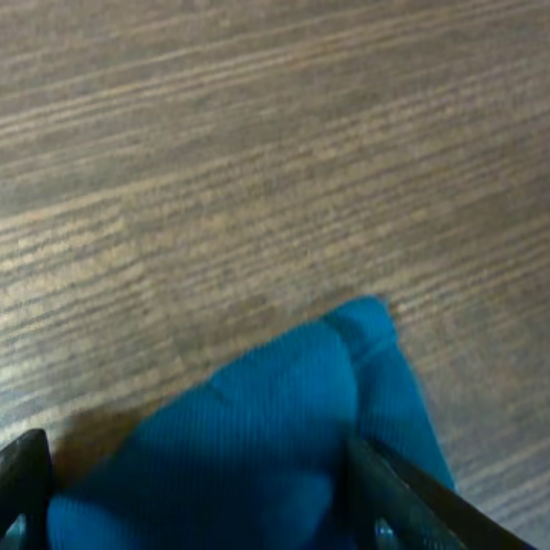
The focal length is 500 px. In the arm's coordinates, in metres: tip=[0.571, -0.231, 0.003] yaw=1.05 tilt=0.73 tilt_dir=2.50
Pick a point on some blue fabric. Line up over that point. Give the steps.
Blue fabric: pixel (219, 480)
Going straight down, the gripper lands at: (207, 454)
Error right in the picture ≈ 0.003 m
Error up in the picture ≈ -0.005 m
Picture right, in the arm's axes = (cos(yaw), sin(yaw)) = (cos(1.05), sin(1.05)) = (0.498, 0.867)
Picture up, in the arm's axes = (-sin(yaw), cos(yaw)) = (-0.867, 0.498)
Move = error right × picture right + error up × picture up = 0.003 × (0.498, 0.867) + (-0.005) × (-0.867, 0.498) = (0.006, 0.000) m
New position = tip + move = (0.571, -0.231) + (0.006, 0.000) = (0.577, -0.231) m
Distance to move = √(0.006² + 0.000²) = 0.006 m
Lined up before moving (within 0.02 m)? 0.006 < 0.02, so yes
